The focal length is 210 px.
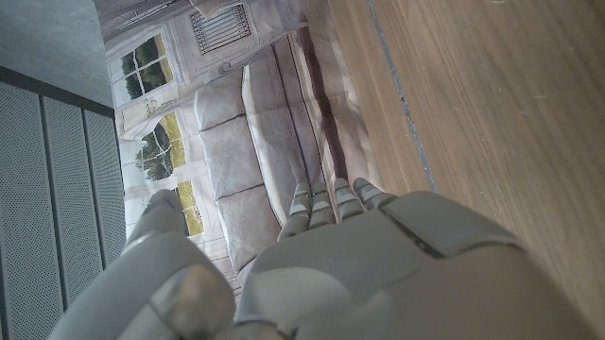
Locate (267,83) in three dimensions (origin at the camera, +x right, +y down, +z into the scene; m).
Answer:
(-0.087, -0.237, 0.598)

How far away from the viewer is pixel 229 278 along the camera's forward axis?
22.79 inches

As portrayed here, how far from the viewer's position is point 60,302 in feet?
3.455

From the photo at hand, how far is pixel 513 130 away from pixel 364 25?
1.116 ft

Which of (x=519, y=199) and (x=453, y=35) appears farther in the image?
(x=453, y=35)

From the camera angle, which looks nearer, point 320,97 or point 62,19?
point 320,97

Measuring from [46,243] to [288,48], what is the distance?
1.455 meters

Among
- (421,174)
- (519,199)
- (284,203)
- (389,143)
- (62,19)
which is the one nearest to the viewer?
(519,199)

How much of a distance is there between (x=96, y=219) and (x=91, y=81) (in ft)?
2.494

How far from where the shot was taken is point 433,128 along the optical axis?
26.7 cm

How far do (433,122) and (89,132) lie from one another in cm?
185.3

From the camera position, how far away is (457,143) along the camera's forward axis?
23.0cm

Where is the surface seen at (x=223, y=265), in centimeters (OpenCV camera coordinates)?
(-20.4, 22.9, 58.0)

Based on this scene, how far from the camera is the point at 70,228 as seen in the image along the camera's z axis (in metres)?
1.158

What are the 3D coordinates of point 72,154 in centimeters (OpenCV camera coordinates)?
(-131.6, -11.0, 123.5)

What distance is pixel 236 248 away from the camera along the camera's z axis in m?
0.576

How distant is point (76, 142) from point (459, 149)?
1.829 metres

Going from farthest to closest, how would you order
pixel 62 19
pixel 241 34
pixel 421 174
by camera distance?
pixel 62 19 → pixel 241 34 → pixel 421 174

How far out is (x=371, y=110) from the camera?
50.3 cm

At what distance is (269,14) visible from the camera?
2.287 feet

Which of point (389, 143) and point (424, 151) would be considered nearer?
point (424, 151)

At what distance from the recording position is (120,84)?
2.506 ft

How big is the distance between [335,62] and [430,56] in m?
0.429
